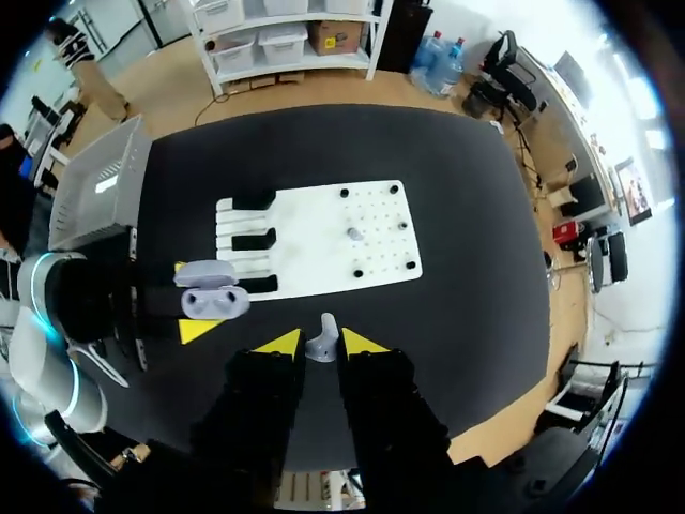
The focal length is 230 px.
distance from camera to the surface at x=417, y=159? Answer in millimeters. No need to be exact.
About 359 mm.
what depth is the surface at x=373, y=86 at
Answer in millimeters. No need to be exact.
About 1335 mm.
Is the separation between the surface at x=415, y=316 and the camera under 200 mm? True or false?
False.
